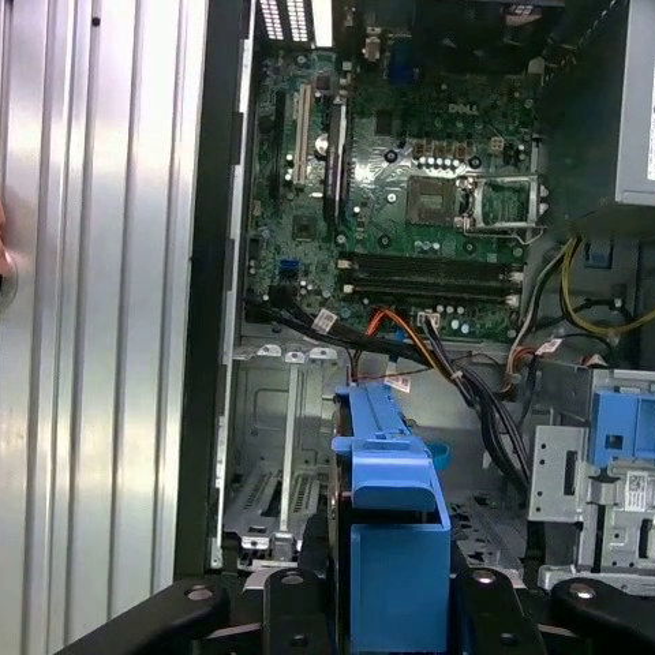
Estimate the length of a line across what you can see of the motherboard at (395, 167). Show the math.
Physical size ≈ 21.7 cm
Opposite edges: (381, 304), (409, 38)
Size in the image = √((409 - 381)² + (304 - 38)²) = 267 px
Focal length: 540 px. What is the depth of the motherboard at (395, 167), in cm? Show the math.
Distance = focal length × physical size / size in the image = 540 × 21.7 / 267 = 43.9 cm
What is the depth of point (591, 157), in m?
0.375
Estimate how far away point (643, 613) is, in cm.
10.1
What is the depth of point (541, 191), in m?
0.450
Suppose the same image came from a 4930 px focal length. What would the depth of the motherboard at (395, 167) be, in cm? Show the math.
Distance = focal length × physical size / size in the image = 4930 × 21.7 / 267 = 400.7 cm
